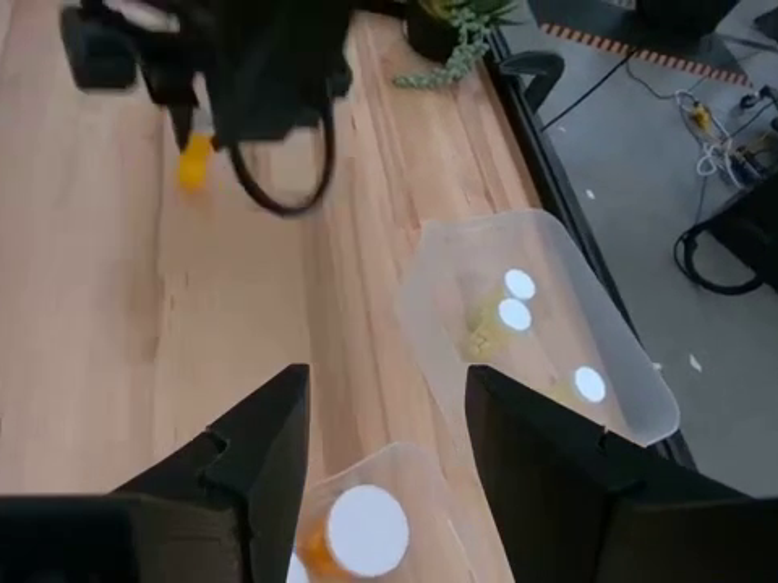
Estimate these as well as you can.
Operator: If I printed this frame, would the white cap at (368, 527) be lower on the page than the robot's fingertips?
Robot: Yes.
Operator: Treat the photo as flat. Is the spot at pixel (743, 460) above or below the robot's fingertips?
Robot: Below.
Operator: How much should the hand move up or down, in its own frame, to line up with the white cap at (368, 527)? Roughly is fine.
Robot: 16 centimetres down.
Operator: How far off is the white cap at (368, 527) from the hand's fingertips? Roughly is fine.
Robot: ~20 centimetres.
